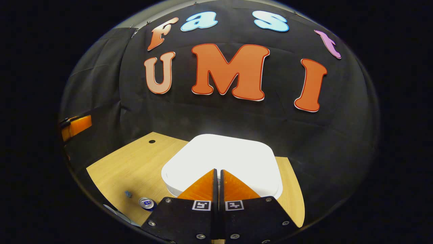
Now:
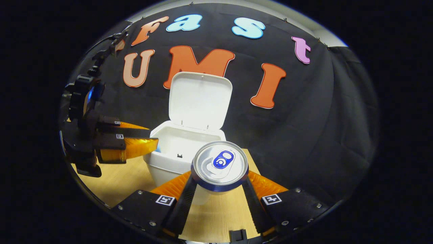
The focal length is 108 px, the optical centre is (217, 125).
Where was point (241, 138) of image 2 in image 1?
[281, 145]
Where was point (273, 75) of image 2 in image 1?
[315, 72]
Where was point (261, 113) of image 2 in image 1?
[306, 118]
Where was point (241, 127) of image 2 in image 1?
[284, 135]
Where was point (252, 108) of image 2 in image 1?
[296, 112]
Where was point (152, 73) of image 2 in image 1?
[177, 77]
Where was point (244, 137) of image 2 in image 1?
[285, 144]
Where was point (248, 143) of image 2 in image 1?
[289, 151]
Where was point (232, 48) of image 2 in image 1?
[264, 43]
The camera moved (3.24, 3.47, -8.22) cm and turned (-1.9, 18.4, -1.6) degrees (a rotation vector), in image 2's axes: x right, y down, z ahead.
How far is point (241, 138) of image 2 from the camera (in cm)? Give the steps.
In image 1: (281, 145)
Lens distortion: too large to triangulate
Depth by eye ~ 73.0 cm
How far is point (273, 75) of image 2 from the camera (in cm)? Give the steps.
In image 1: (315, 72)
Lens distortion: too large to triangulate
Depth by eye ~ 47.2 cm
